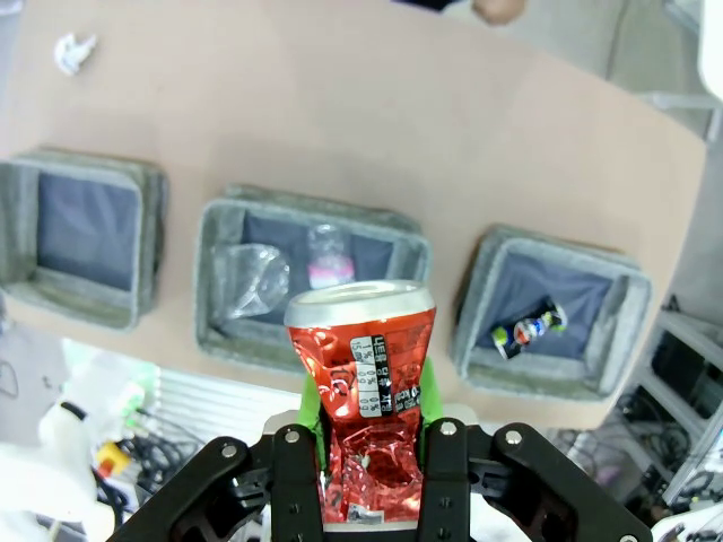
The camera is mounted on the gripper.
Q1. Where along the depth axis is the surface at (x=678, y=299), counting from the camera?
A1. Somewhere near 159.4 cm.

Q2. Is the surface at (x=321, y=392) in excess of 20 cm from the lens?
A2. Nope.

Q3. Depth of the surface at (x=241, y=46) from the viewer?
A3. It's roughly 46.6 cm from the lens.

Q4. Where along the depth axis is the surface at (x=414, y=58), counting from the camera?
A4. 48.1 cm or so.

